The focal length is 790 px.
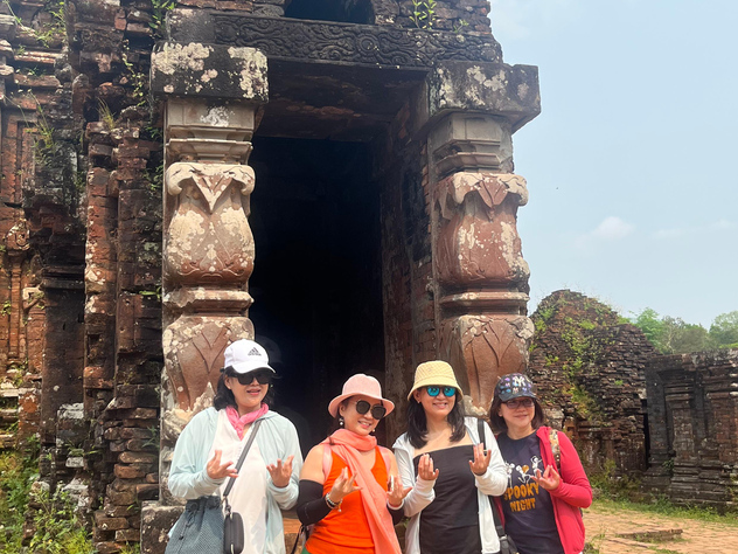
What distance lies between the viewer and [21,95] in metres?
12.7

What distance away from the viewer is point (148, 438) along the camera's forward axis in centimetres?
526

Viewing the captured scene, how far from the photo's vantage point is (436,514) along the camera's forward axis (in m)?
3.39

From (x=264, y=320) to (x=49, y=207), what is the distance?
2600 mm

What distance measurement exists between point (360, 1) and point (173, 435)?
335cm

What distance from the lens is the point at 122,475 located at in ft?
17.1

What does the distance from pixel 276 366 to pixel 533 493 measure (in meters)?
5.92

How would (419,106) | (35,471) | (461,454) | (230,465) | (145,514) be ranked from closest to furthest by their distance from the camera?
(230,465) < (461,454) < (145,514) < (419,106) < (35,471)

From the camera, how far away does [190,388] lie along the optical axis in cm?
439

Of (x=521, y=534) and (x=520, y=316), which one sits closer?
(x=521, y=534)

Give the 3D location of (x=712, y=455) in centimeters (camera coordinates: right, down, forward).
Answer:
(693, 359, 1578)

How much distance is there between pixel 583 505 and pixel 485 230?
80.8 inches

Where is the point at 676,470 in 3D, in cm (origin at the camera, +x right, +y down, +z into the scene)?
(649, 407, 1652)

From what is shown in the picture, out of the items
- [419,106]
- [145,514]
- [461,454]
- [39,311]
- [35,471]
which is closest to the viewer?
[461,454]

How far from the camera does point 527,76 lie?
17.5ft

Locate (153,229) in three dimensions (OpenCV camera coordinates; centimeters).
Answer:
(-149, -33, 546)

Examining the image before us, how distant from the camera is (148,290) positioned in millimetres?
5418

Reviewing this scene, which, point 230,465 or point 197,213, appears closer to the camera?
point 230,465

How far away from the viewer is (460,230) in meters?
5.01

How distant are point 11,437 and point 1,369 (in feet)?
4.15

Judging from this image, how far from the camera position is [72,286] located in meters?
8.19

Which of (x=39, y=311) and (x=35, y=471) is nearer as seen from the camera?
(x=35, y=471)

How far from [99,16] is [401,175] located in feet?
8.27
